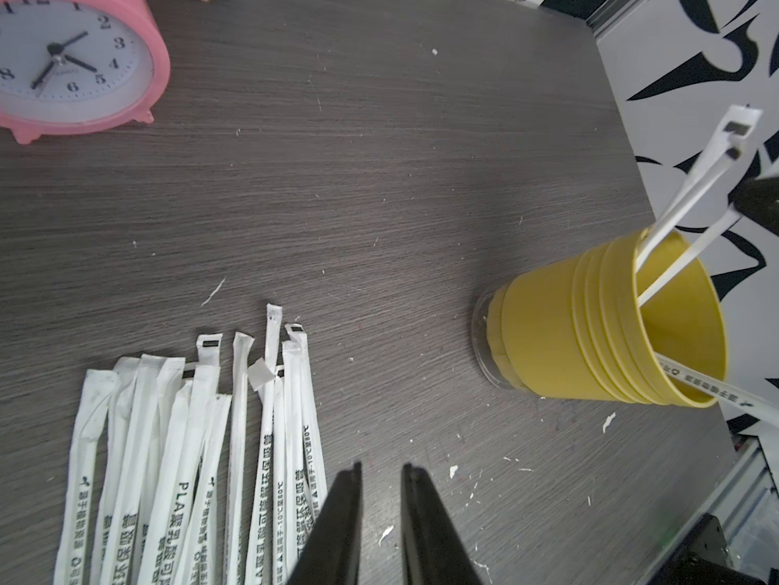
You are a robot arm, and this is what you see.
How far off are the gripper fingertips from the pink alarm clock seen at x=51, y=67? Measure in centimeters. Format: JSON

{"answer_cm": 25.3}

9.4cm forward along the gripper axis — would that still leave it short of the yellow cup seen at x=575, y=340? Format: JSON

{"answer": true}

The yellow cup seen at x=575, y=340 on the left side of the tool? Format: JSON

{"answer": false}

